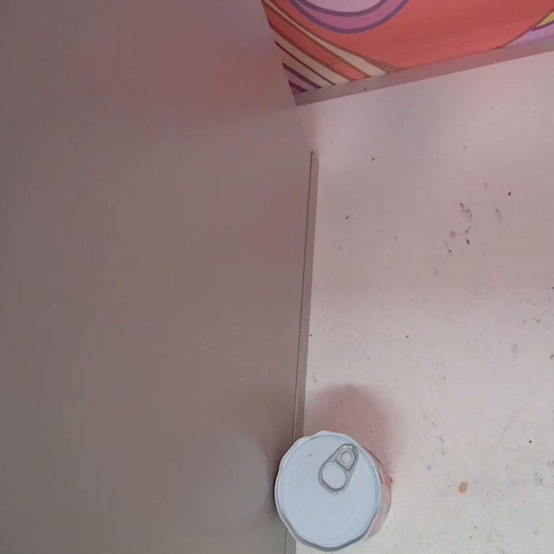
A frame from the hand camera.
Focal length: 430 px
How broad is the pink-labelled can? Give it in cm.
=> roughly 7.6 cm
